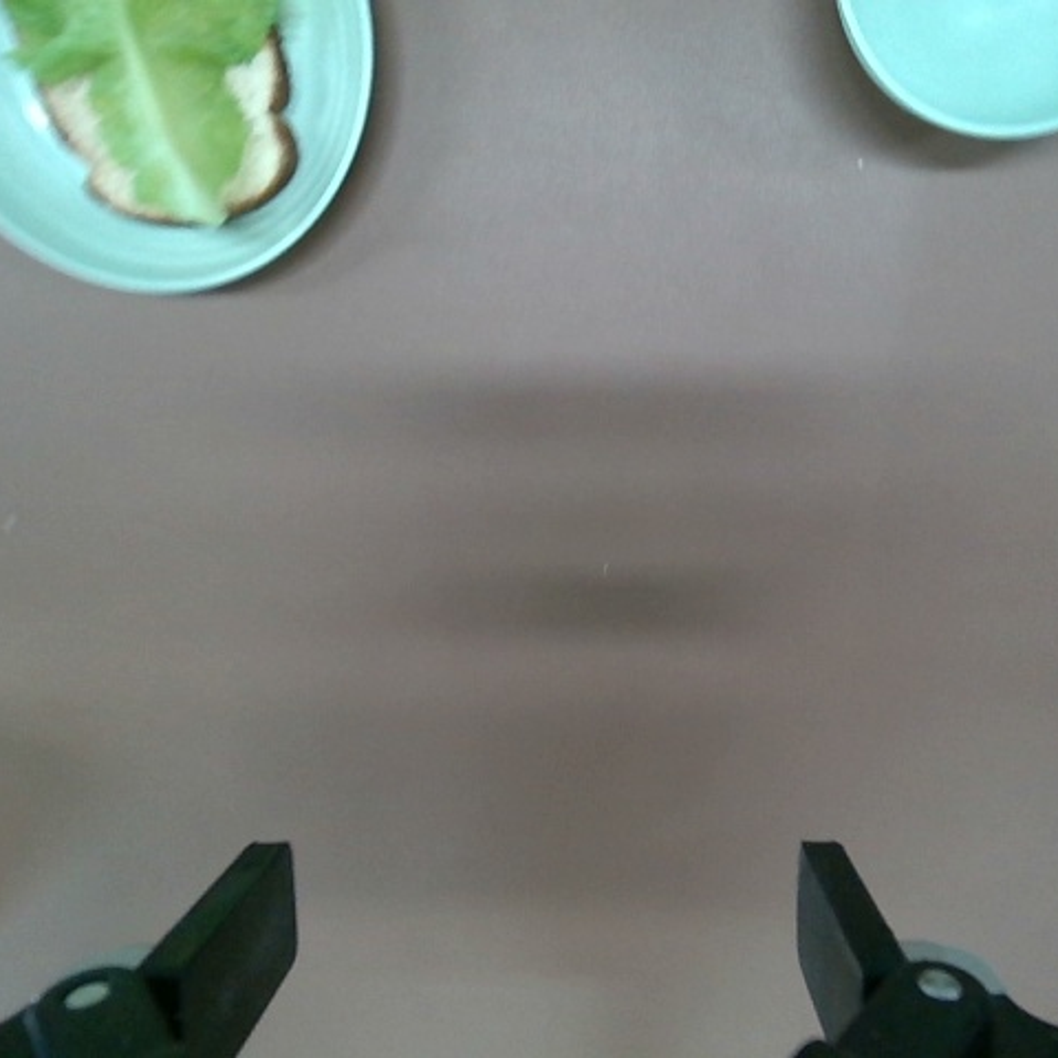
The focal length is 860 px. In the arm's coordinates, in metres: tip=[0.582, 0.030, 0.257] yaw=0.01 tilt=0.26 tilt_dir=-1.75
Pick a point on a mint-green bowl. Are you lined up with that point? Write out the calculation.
Mint-green bowl: pixel (984, 67)
Spot straight below the gripper: (605, 484)
Offset right in the image ≈ 0.155 m
Offset up in the image ≈ 0.174 m
Image right, in the arm's axes = (cos(yaw), sin(yaw)) = (cos(0.01), sin(0.01)) = (1.000, 0.010)
Image up, in the arm's axes = (-sin(yaw), cos(yaw)) = (-0.010, 1.000)
Move = offset right × image right + offset up × image up = 0.155 × (1.000, 0.010) + 0.174 × (-0.010, 1.000) = (0.153, 0.176) m
Goal = tip + move = (0.582, 0.030) + (0.153, 0.176) = (0.735, 0.206) m
Length of the move = √(0.153² + 0.176²) = 0.233 m
Lined up (within 0.02 m)? 0.233 ≥ 0.02, so no
